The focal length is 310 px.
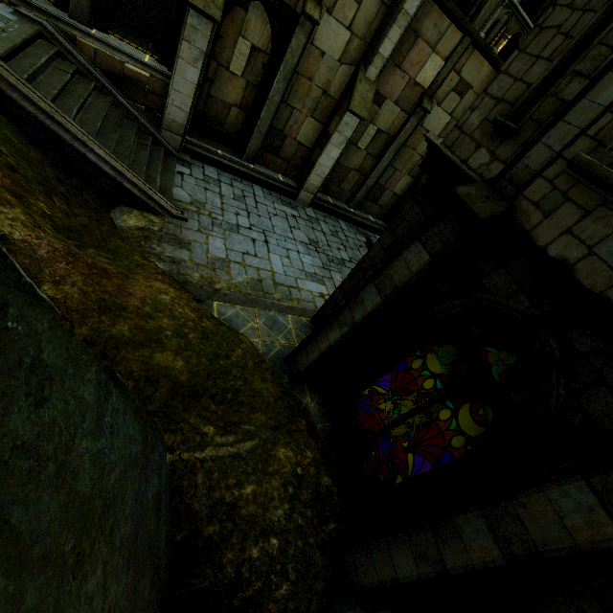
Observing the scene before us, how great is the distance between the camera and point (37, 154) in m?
6.86

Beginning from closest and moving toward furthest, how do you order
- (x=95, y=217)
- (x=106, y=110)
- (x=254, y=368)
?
1. (x=254, y=368)
2. (x=95, y=217)
3. (x=106, y=110)

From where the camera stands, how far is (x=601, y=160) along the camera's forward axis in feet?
11.9

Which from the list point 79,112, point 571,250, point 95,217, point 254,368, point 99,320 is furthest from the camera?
point 79,112

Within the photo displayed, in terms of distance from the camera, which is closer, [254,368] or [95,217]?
[254,368]

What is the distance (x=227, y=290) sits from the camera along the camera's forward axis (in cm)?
847

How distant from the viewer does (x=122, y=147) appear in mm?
9023

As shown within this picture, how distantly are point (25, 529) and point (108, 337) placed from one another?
14.1 ft

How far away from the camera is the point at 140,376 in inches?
188

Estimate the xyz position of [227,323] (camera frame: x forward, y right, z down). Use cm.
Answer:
(736, -190, 40)

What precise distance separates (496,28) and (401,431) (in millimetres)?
18472

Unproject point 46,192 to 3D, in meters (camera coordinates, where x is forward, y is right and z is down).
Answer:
(6.52, -5.53, -2.44)

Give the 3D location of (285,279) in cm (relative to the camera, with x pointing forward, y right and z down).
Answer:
(1024, -69, -91)

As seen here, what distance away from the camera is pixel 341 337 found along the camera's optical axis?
6109mm

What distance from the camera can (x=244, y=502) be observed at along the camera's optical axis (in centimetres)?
468

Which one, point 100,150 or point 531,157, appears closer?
point 531,157

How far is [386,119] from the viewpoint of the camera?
1369 cm

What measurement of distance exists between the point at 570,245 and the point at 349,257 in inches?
406

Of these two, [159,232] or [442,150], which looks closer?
[442,150]

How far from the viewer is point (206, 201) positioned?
10.8 m

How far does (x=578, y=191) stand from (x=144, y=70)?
1221cm

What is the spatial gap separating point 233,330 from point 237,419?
7.69 feet

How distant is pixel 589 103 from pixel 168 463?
7325 mm
